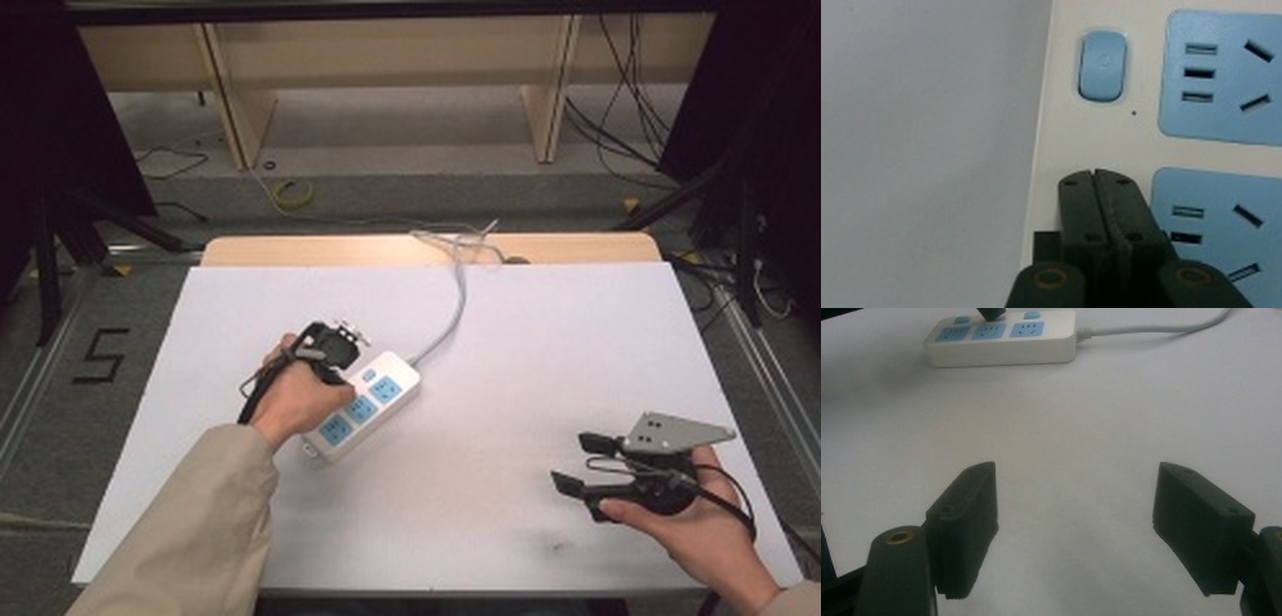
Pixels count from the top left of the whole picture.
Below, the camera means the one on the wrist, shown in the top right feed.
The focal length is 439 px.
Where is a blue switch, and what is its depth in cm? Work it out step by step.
Pixel: (1101, 63)
Endpoints: (1098, 102), (1105, 31)
Size in pixels = √((1105 - 1098)² + (102 - 31)²) = 71 px
Real size ≈ 1.9 cm
Distance = focal length · real size / size in pixels = 439 · 1.9 / 71 = 11.7 cm
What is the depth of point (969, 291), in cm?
14.4
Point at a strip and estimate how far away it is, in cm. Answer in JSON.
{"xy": [1065, 87], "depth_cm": 12.0}
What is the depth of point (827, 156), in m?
0.16
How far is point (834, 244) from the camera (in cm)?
15.2
